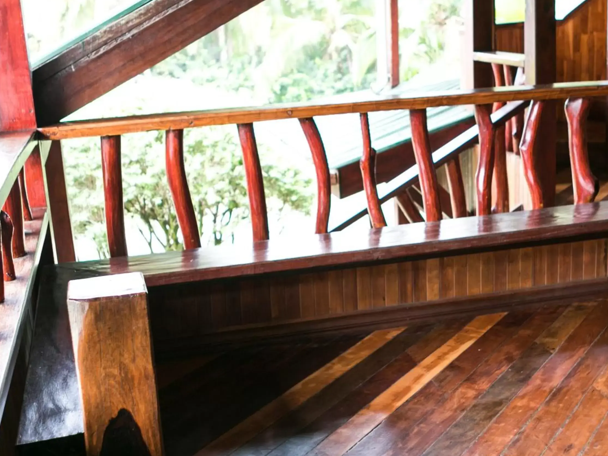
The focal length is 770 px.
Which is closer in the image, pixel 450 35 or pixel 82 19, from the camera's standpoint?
pixel 82 19

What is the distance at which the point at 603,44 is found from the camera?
19.2ft

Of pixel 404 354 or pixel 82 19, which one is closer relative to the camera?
pixel 404 354

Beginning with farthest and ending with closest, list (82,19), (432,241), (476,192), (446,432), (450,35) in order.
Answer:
(450,35) → (82,19) → (476,192) → (432,241) → (446,432)

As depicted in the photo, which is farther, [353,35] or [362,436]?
[353,35]

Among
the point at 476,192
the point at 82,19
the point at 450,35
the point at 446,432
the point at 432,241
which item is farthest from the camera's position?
the point at 450,35

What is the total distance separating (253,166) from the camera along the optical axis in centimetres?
275

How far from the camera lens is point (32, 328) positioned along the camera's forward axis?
2347 millimetres

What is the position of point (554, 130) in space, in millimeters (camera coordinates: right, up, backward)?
(1232, 480, -3717)

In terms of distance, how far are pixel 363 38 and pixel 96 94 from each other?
36.1ft

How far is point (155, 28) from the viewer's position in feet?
8.66

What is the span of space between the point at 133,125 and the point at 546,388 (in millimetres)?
1623

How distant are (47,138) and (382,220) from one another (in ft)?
4.09

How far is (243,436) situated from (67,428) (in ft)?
3.62

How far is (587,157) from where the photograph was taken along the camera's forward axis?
299cm

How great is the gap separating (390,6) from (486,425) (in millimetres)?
5620

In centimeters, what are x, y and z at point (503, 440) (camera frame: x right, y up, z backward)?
(57, -61, -219)

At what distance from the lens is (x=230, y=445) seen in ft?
7.42

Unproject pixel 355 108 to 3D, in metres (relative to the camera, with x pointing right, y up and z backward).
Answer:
(0.18, 0.43, -2.72)

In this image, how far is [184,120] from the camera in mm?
2614

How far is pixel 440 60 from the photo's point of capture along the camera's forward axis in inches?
522

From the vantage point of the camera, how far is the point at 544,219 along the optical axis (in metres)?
2.84

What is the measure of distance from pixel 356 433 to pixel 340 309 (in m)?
0.82
